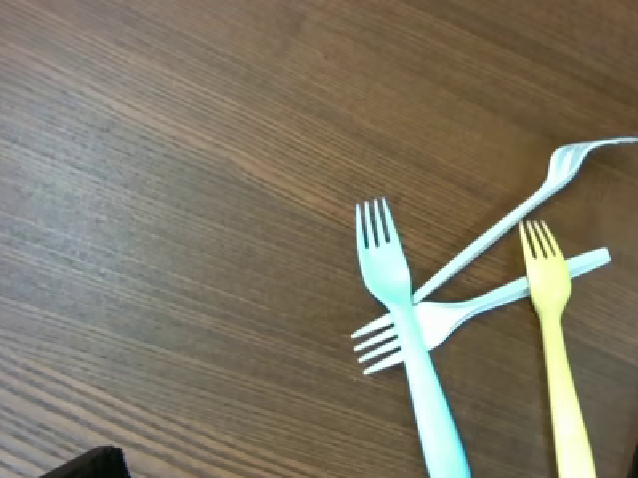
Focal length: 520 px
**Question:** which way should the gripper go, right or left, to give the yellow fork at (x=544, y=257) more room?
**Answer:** Left.

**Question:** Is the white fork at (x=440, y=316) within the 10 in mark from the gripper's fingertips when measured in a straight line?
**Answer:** Yep.

